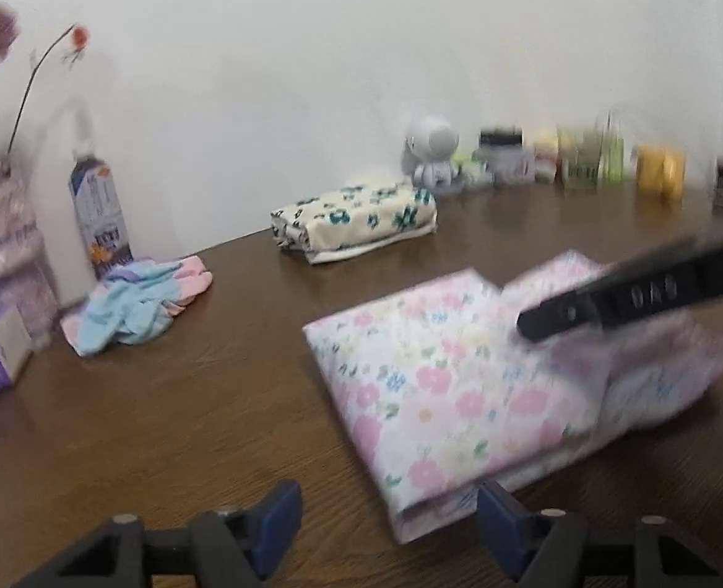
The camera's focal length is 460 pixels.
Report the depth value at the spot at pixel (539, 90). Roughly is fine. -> about 86 cm
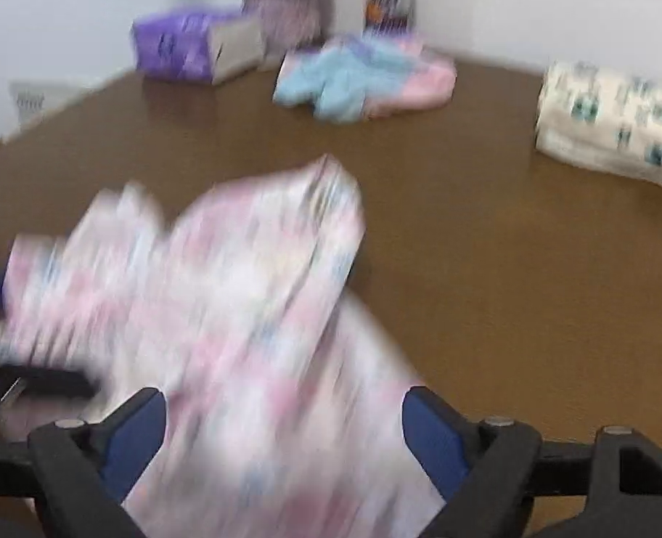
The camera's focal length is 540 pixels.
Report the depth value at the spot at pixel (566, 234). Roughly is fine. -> about 36 cm
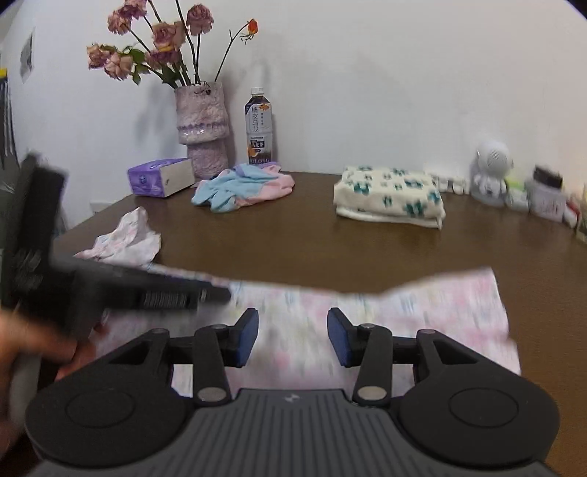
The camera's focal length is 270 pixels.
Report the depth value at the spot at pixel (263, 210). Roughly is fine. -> about 44 cm
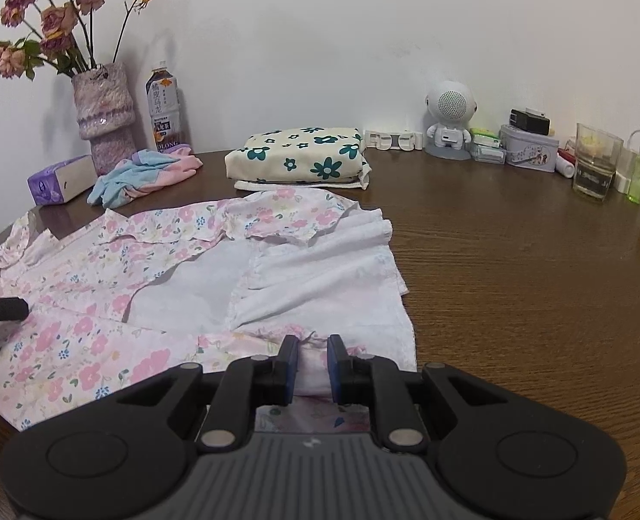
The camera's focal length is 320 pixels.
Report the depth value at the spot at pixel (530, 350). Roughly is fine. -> about 16 cm
